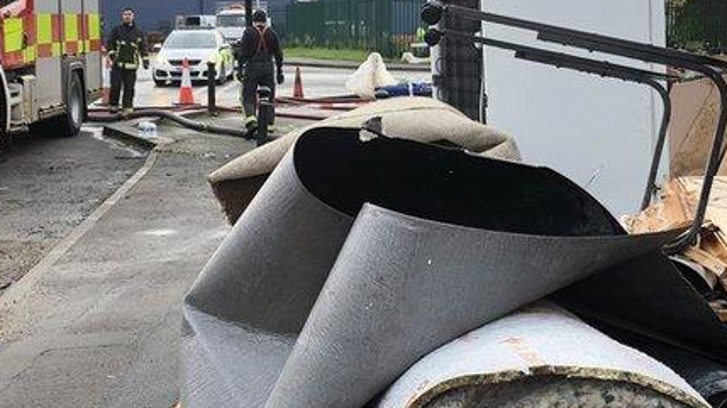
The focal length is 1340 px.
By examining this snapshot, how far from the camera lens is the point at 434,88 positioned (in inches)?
404

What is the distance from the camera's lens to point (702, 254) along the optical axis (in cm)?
340

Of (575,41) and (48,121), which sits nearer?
(575,41)

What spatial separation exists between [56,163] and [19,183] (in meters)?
2.16

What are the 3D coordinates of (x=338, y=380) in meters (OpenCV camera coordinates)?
(-0.05, 0.33, 2.53)

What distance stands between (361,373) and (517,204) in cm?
93

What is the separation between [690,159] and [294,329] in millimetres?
4793

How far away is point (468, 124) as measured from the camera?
501cm

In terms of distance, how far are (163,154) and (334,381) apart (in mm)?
16488

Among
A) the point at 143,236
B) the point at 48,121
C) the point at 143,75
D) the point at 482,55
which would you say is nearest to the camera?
the point at 482,55

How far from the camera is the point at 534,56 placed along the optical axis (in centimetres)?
388

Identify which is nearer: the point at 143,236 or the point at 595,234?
the point at 595,234

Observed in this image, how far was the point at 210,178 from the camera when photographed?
4.73 meters

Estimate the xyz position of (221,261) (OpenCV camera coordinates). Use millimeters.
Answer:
(-361, 146, 3390)

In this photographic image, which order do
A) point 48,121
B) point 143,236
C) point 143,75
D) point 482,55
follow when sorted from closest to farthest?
point 482,55
point 143,236
point 48,121
point 143,75

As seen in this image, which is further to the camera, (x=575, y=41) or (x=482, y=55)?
(x=482, y=55)

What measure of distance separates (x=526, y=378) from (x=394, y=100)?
3246 mm

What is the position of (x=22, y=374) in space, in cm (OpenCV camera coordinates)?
(-184, 92, 716)

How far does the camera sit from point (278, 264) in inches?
130

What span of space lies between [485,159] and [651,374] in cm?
119

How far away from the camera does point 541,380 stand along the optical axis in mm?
2231

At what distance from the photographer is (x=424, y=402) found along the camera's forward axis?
2.21m

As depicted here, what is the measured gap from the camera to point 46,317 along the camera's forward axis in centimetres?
863
